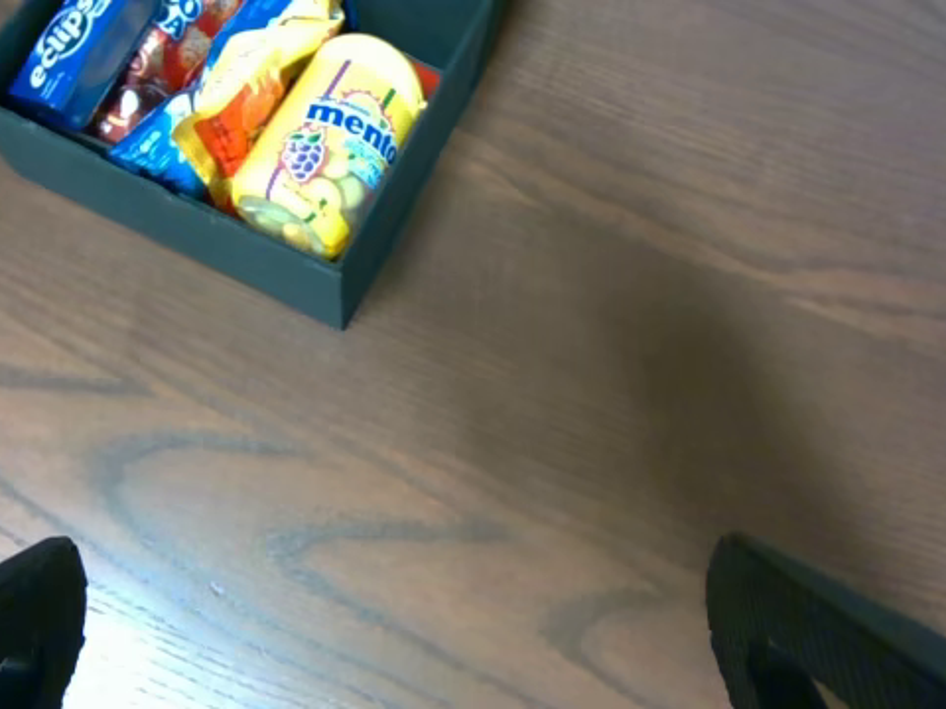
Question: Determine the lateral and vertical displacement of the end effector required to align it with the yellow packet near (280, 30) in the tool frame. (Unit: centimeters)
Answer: 4.7 centimeters left / 8.3 centimeters up

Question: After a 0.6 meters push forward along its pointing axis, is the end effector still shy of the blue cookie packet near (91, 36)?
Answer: no

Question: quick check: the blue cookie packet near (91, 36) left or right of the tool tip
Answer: left

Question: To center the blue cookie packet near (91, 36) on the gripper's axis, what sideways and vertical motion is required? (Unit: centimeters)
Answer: 13.7 centimeters left / 8.2 centimeters up

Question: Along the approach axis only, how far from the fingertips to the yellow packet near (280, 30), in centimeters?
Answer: around 23.3 centimeters

